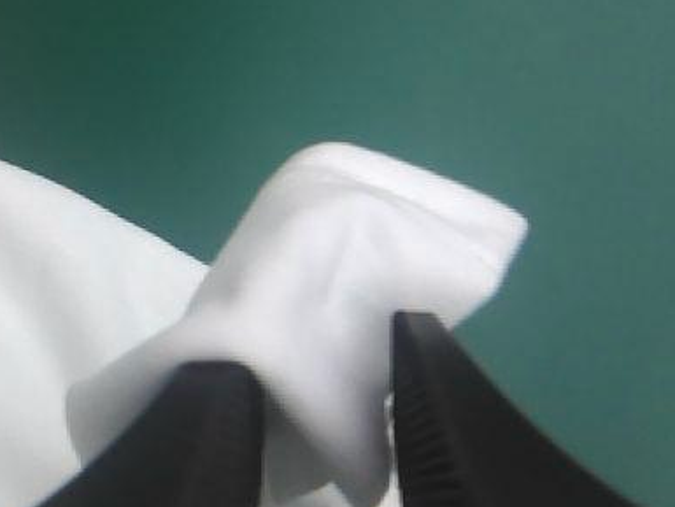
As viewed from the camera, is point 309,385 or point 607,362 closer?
point 309,385

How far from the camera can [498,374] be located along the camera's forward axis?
24.8cm

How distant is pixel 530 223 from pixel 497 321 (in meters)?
0.034

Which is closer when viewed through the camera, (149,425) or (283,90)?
(149,425)

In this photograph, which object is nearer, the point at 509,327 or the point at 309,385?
the point at 309,385

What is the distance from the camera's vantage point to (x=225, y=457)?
91 millimetres

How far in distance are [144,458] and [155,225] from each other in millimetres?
175

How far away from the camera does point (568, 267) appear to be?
26.4 cm

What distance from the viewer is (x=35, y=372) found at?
0.225 m

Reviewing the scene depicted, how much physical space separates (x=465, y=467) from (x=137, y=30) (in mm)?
231

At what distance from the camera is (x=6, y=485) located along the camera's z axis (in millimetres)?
211

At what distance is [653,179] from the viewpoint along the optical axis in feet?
0.914

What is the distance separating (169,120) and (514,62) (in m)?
0.118

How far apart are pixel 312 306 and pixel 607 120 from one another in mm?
191

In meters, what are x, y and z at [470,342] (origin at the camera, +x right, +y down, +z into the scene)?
(0.038, 0.025, 0.251)

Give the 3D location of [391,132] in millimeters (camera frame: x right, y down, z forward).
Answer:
(17, -39, 275)

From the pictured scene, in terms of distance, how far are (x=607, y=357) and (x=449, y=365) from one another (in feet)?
0.542

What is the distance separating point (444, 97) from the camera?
0.927 ft

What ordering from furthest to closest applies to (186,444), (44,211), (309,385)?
(44,211)
(309,385)
(186,444)

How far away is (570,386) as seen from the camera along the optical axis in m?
0.250

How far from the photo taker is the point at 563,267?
0.263 metres

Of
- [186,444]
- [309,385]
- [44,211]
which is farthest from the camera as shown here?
[44,211]

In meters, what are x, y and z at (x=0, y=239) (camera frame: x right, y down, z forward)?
(-0.091, -0.004, 0.234)
